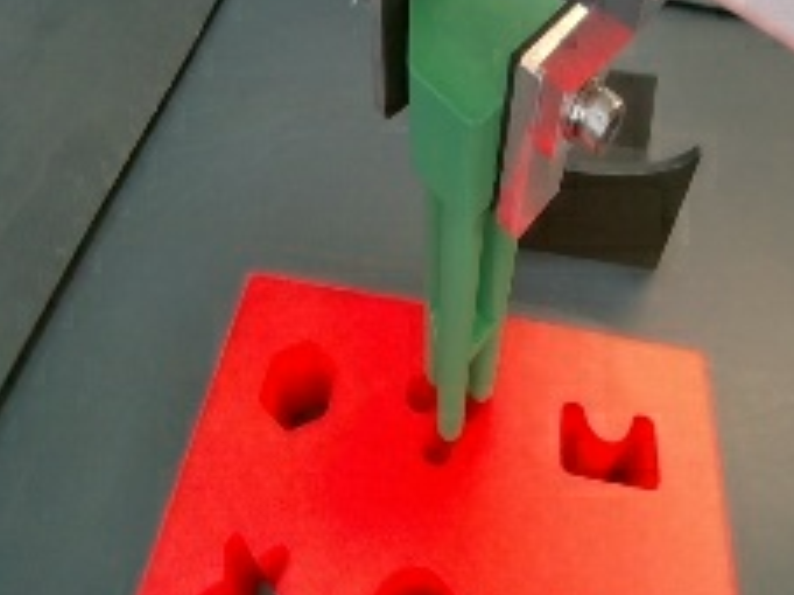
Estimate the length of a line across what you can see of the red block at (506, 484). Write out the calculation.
Physical size ≈ 22.8 cm
Opposite edges: (180, 484), (718, 484)
Apparent size = 718 - 180 = 538 px
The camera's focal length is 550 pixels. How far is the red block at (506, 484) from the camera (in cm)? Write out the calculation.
Depth = focal length * physical size / apparent size = 550 * 22.8 / 538 = 23.3 cm
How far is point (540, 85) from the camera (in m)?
0.115
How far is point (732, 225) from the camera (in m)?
0.362
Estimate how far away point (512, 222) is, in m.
0.136
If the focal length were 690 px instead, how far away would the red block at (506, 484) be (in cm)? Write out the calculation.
Depth = focal length * physical size / apparent size = 690 * 22.8 / 538 = 29.2 cm
